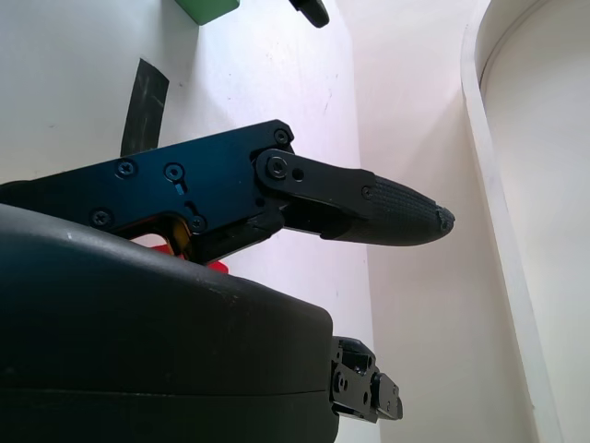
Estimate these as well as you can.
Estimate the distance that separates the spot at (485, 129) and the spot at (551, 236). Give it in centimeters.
about 25.4 cm
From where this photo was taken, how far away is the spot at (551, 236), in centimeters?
about 72.5 cm
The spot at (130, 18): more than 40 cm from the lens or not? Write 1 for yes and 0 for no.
0
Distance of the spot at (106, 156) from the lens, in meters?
about 0.231 m
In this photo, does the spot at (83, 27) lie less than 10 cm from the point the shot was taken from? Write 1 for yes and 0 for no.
0
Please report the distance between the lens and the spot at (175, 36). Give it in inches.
about 12.2 in
